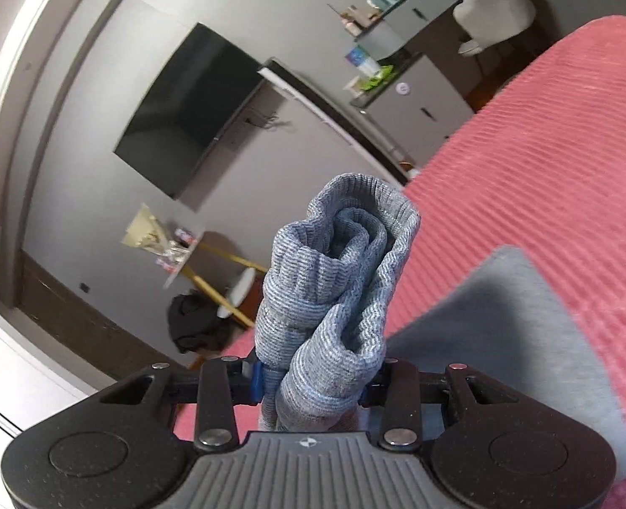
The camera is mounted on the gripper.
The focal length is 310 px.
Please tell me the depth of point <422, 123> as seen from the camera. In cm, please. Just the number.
128.8
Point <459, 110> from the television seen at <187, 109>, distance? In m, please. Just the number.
1.463
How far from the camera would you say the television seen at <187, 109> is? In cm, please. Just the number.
159.0
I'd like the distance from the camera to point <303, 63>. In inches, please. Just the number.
58.6
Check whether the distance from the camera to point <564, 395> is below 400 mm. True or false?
true
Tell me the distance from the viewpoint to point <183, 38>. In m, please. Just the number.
1.408
